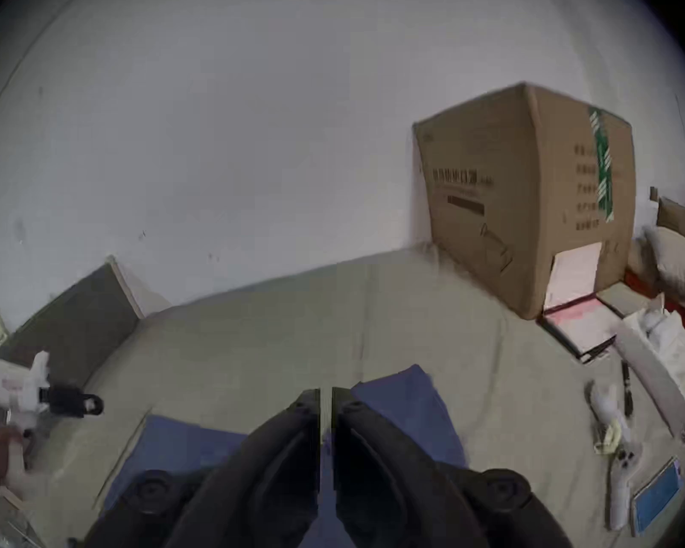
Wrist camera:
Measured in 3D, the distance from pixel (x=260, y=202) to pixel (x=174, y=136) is 48.2cm.
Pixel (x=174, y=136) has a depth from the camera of 72.8cm.
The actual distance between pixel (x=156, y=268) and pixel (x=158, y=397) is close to 78.2cm.
